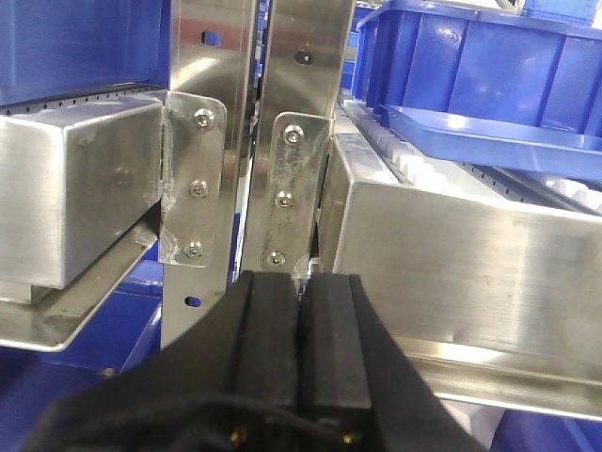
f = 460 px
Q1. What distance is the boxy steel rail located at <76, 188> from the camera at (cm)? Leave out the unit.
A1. 20.6

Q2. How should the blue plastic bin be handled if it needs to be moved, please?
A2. Grip it firmly and keep it level

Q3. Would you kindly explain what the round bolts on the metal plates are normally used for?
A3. They are normally used to fasten metal parts together securely.

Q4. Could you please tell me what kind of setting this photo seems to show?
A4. An industrial conveyor or machinery area

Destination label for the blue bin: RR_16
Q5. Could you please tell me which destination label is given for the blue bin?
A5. RR_16

